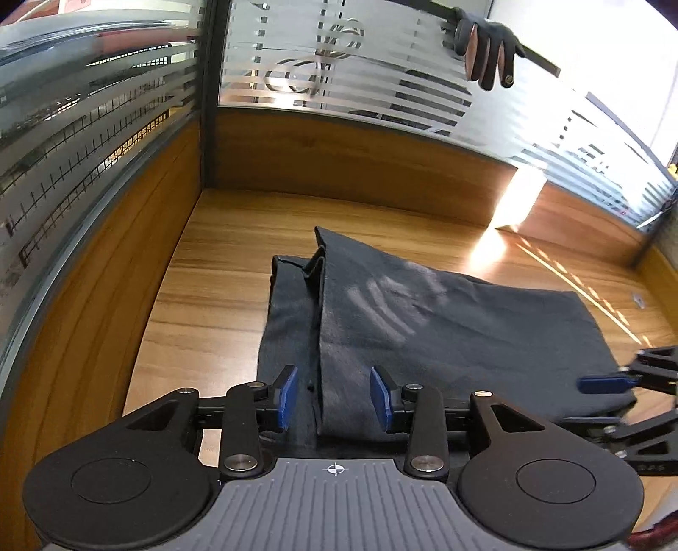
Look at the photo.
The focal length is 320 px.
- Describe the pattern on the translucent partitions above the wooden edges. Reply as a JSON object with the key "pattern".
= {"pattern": "horizontal stripes"}
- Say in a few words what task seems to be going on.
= folding a dark cloth
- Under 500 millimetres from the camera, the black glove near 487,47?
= yes
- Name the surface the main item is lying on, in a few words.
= a wooden tabletop
